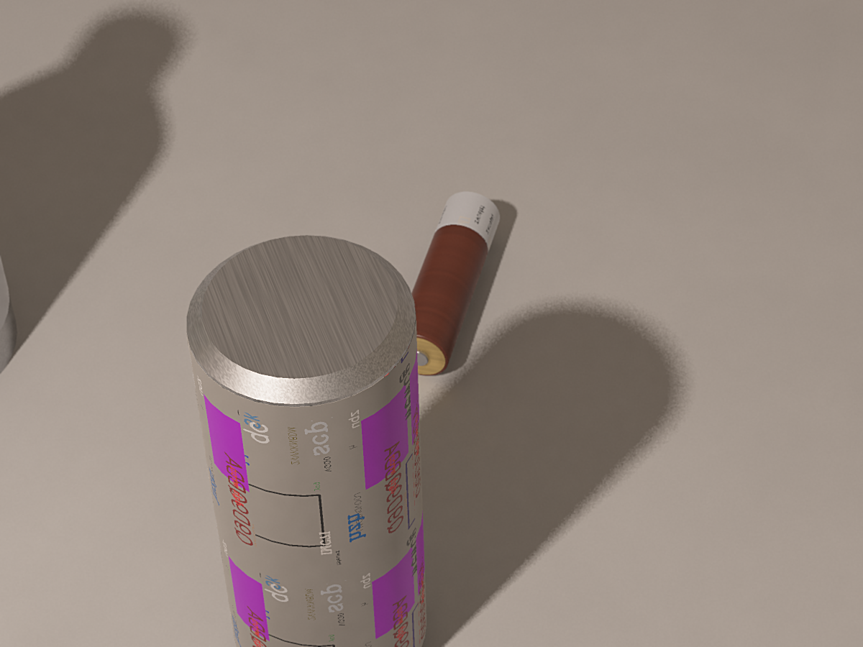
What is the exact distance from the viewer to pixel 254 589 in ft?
1.705

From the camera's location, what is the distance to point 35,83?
0.731 m

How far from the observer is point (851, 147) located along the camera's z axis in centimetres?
70.1

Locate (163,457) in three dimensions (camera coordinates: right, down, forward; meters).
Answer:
(-0.080, 0.040, 0.615)

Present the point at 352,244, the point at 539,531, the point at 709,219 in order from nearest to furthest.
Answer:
the point at 352,244
the point at 539,531
the point at 709,219

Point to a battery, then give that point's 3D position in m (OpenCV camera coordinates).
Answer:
(451,276), at (0.006, -0.015, 0.639)

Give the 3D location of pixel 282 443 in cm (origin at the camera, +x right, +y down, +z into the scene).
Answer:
(-3.4, 2.7, 46.8)

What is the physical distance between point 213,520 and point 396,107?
0.186 metres

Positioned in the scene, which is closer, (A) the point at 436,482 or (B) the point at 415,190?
(A) the point at 436,482

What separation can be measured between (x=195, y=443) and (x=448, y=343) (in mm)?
82

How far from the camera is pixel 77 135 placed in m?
0.712

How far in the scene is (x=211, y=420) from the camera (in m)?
0.479

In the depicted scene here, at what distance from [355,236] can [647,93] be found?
12.2 centimetres

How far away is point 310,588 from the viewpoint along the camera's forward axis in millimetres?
510

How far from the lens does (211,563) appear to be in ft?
1.931

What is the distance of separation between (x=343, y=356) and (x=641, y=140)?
269mm

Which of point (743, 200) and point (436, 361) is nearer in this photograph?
point (436, 361)

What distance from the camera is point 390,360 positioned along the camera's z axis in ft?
1.525
